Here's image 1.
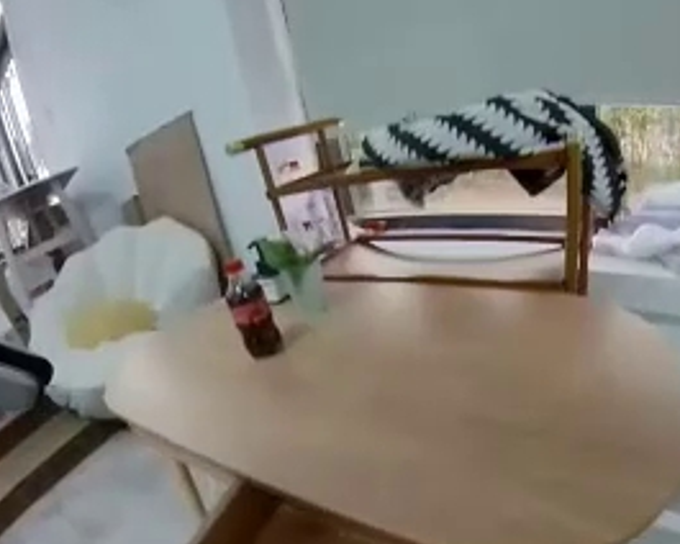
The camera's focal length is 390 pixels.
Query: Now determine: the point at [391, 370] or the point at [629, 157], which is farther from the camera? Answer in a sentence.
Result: The point at [629, 157] is deeper.
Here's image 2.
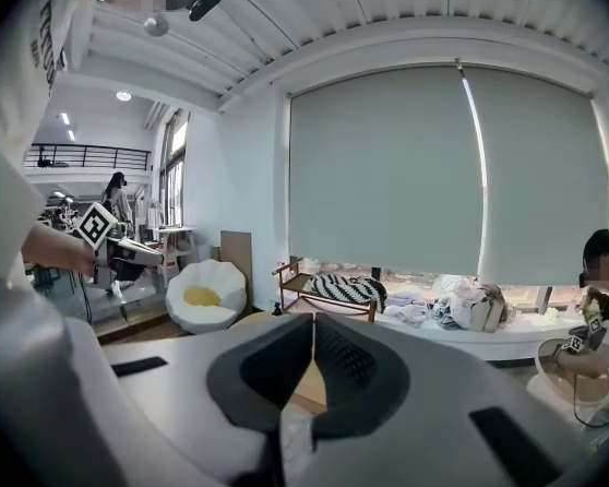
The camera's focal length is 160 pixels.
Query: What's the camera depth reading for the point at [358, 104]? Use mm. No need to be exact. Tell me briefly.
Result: Somewhere near 1139mm.
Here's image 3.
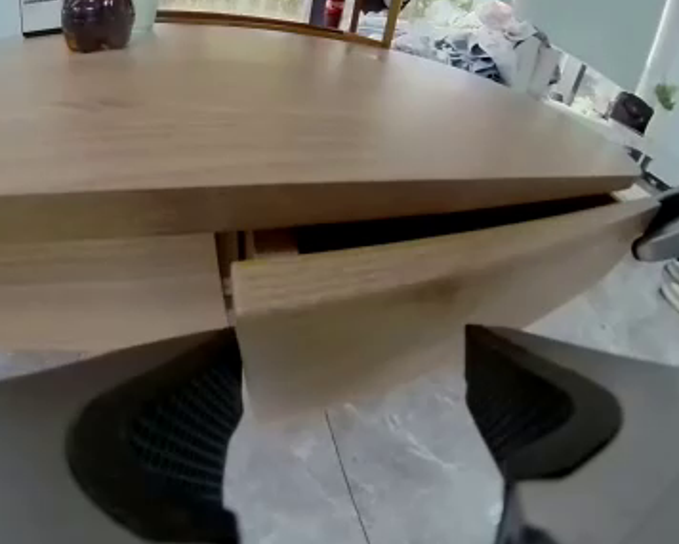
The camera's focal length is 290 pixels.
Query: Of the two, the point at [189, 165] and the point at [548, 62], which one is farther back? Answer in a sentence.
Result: The point at [548, 62], it's more distant.
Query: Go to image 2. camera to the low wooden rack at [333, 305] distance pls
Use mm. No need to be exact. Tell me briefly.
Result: 1355mm, roughly.
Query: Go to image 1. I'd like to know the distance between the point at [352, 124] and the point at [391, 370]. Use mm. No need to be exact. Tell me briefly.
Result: About 1037mm apart.
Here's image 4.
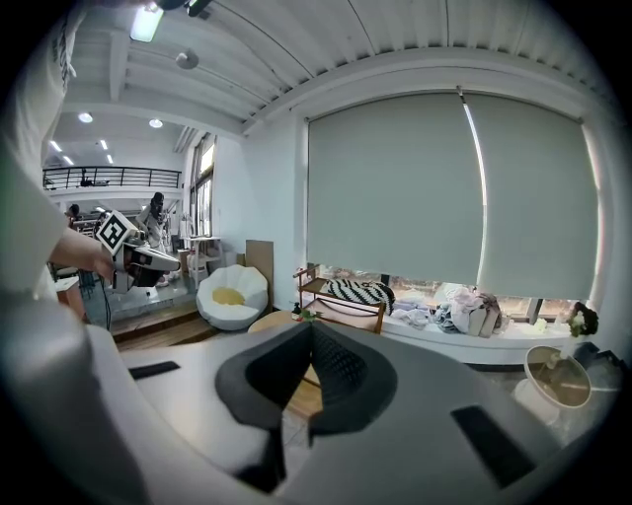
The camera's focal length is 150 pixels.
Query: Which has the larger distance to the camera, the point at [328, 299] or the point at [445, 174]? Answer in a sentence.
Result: The point at [328, 299] is the farther one.
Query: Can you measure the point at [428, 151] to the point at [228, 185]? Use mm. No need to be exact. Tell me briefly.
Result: Just about 2850mm.
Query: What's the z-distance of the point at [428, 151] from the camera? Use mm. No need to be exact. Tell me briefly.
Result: Looks like 960mm.
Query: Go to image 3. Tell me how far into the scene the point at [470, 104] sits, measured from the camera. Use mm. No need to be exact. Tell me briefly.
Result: Around 196mm.
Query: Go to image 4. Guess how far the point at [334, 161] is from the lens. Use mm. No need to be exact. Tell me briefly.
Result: Looks like 1452mm.
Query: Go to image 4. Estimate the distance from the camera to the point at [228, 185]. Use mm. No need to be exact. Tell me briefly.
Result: About 2308mm from the camera.
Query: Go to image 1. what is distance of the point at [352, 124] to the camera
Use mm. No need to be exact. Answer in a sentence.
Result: It's roughly 1340mm from the lens.
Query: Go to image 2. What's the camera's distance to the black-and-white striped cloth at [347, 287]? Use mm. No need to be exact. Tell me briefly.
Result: Estimated at 951mm.
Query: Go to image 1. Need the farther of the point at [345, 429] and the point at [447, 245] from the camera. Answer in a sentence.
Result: That would be the point at [447, 245].
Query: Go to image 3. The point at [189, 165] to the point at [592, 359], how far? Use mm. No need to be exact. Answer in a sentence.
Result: That's roughly 115mm.
